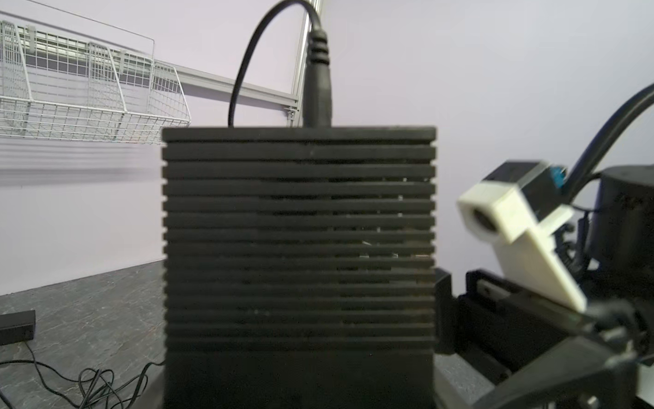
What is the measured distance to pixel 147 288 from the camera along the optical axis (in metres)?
0.57

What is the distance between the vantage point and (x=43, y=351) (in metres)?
0.38

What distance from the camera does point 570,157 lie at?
2.077 feet

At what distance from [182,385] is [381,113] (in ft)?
2.67

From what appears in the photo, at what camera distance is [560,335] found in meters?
0.18

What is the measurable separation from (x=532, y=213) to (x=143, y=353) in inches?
19.29

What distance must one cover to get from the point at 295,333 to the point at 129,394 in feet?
1.40

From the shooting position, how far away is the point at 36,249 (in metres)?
0.50

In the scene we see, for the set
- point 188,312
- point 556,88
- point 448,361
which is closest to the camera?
point 188,312

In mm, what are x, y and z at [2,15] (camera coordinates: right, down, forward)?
(-459, -250, 389)

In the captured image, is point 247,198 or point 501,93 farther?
point 501,93

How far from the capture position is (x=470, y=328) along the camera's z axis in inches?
9.95

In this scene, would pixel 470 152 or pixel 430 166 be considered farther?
pixel 470 152

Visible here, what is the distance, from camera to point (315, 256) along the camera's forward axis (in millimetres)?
71

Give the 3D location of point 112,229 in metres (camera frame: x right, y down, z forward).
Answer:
(-0.445, 0.048, 0.602)

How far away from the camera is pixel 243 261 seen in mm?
69

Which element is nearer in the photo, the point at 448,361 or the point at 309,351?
the point at 309,351

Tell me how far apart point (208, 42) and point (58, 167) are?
37.8 cm

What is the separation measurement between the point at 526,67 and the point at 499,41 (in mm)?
73

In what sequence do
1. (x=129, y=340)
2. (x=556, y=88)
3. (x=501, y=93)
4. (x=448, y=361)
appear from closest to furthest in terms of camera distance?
(x=129, y=340) < (x=448, y=361) < (x=556, y=88) < (x=501, y=93)

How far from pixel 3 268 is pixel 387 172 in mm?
694

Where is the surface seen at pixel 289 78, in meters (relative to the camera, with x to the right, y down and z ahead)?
(-0.111, -0.342, 0.896)

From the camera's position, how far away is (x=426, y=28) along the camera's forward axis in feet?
2.45
